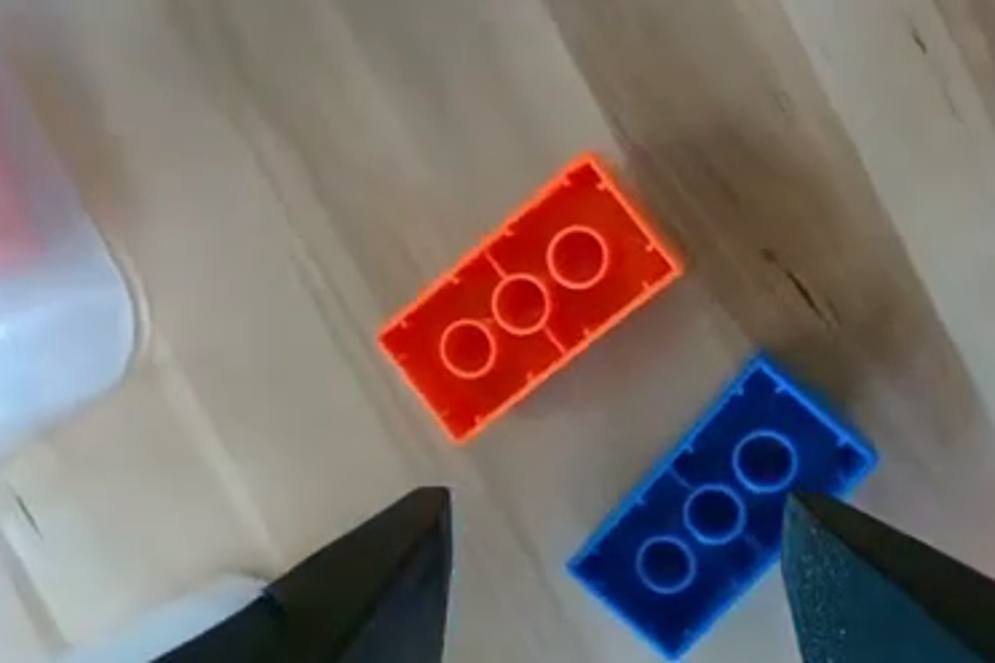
Question: Looking at this image, is the orange block near column 573, row 266 narrow enough for a gripper whose fingers open to 2 cm?
A: Yes B: No
Answer: B

Question: The orange block near column 573, row 266 remains still. In the picture, must the blue block near column 686, row 546 travel down or up to get to it?
A: up B: down
Answer: A

